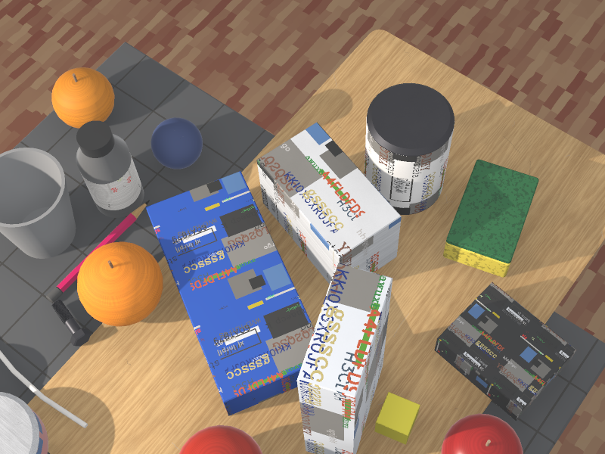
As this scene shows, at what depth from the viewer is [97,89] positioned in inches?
35.12

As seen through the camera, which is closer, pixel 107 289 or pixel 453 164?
pixel 107 289

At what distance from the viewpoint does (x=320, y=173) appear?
31.62 inches

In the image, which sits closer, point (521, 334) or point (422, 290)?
point (521, 334)

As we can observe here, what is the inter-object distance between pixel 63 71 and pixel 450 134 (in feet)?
4.37

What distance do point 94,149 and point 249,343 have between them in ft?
0.69

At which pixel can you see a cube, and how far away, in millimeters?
[397,418], 753 millimeters

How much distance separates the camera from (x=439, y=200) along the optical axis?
876 millimetres

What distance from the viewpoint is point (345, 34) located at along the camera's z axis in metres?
1.96

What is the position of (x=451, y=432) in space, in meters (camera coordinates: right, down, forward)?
(0.116, 0.160, 0.730)

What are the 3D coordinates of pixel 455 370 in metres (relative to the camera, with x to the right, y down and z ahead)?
(0.130, 0.122, 0.798)

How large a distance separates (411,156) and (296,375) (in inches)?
8.03

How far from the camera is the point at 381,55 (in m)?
0.96

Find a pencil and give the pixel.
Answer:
[108, 239]

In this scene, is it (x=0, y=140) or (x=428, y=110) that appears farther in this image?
(x=0, y=140)

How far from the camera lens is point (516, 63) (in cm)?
190.7

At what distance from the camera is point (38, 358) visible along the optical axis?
0.82 m

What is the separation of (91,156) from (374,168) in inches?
9.63

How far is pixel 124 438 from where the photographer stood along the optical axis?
0.78 m
